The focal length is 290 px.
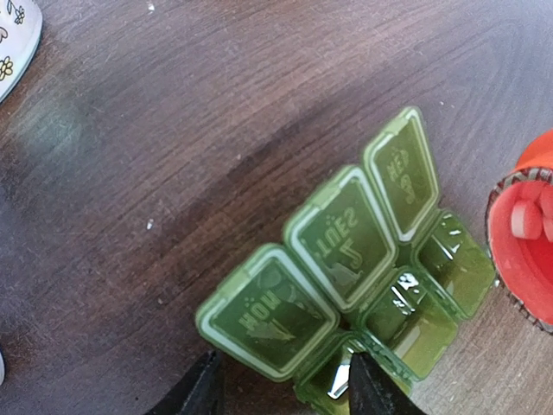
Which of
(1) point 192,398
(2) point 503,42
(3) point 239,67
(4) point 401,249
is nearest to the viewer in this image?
(1) point 192,398

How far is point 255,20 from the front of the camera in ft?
0.395

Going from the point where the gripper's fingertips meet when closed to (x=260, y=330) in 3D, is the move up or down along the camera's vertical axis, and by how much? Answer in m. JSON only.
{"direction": "up", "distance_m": 0.022}

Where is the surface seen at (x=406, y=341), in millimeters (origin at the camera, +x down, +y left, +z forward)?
(43, -42, 88)

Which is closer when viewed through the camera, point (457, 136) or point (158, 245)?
point (158, 245)

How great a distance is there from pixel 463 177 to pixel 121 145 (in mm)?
158

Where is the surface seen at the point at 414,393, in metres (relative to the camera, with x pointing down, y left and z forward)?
(0.081, -0.060, 0.107)

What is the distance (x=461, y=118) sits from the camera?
0.132 m

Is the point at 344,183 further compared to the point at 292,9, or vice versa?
the point at 292,9

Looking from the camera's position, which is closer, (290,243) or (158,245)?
(290,243)

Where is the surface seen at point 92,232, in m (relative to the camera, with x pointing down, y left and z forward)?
(0.006, 0.074, 0.096)

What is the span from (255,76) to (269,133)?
28 millimetres

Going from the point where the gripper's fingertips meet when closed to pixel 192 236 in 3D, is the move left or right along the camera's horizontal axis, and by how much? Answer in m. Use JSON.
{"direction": "left", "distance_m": 0.035}

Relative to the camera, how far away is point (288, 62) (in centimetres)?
11.9

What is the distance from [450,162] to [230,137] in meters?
0.105

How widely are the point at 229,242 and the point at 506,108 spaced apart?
7.35 inches

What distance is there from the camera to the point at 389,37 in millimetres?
132

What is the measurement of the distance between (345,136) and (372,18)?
8.2 centimetres

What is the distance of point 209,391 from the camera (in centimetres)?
7.0

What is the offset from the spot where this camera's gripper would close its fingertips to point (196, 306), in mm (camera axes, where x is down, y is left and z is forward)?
(-20, 33, 6)

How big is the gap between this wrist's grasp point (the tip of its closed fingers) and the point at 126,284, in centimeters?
6.6

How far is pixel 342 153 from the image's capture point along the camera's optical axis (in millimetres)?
117

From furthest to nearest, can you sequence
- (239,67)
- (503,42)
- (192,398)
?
1. (503,42)
2. (239,67)
3. (192,398)

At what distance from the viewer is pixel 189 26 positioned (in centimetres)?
11.5

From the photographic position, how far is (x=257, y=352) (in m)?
0.074

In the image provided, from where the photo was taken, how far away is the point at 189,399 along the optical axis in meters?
0.062

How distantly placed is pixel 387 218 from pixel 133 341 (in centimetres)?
10.1
